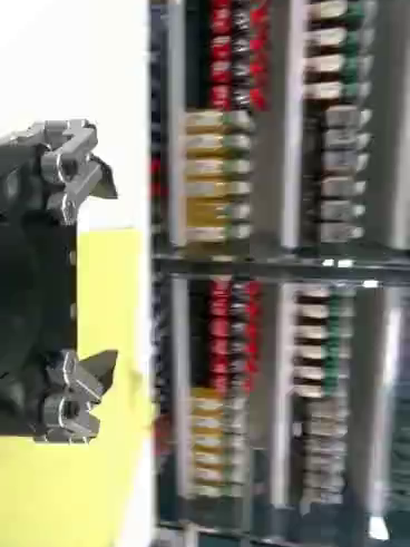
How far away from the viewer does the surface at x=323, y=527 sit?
4.5ft.
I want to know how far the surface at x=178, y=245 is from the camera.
3.9ft.
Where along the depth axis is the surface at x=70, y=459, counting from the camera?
1.6ft.
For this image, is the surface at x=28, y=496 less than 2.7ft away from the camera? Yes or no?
Yes.
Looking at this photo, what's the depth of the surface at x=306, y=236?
4.0ft.
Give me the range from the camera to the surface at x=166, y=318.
4.9ft.
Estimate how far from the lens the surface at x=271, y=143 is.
4.5ft.
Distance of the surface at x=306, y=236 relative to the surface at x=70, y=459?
3.2ft.
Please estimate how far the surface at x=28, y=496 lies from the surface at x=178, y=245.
2.9ft.
